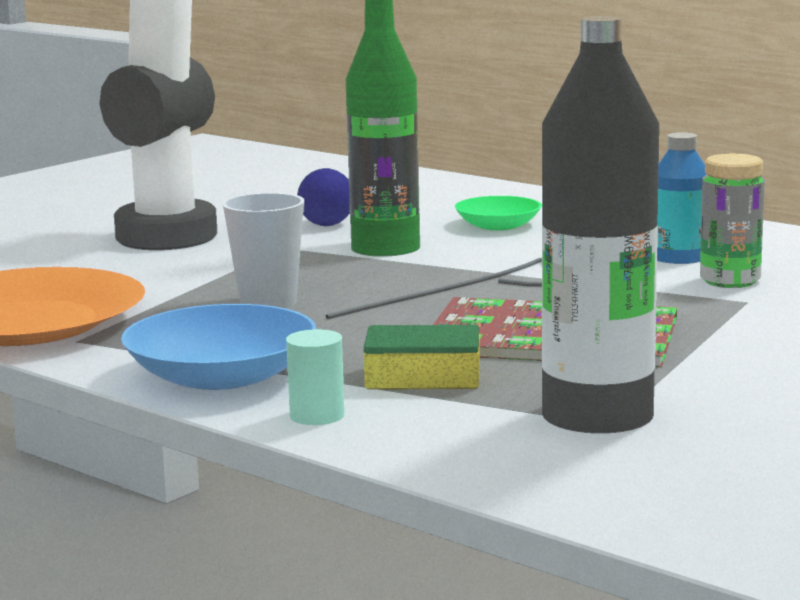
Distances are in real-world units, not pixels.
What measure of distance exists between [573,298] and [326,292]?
0.46 metres

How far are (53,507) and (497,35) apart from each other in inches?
74.97

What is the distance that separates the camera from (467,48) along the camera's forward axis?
4662 mm

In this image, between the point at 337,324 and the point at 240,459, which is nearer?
the point at 240,459

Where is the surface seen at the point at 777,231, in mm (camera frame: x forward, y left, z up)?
(1880, -418, 76)

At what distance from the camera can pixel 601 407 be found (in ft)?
4.25

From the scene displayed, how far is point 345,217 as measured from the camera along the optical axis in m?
1.94

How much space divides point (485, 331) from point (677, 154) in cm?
35.4

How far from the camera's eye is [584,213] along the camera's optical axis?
125.4 centimetres

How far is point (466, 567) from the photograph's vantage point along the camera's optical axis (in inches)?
120.87

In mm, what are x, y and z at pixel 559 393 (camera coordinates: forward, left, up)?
(1307, -123, -72)

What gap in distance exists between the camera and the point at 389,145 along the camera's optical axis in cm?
178.5

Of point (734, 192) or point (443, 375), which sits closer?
point (443, 375)

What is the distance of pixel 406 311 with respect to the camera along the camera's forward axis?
1.62m

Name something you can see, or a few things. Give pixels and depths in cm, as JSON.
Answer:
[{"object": "ball", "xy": [325, 196], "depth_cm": 191.4}]

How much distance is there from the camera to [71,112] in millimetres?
3284

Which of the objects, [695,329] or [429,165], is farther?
[429,165]

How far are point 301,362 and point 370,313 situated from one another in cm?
30.2
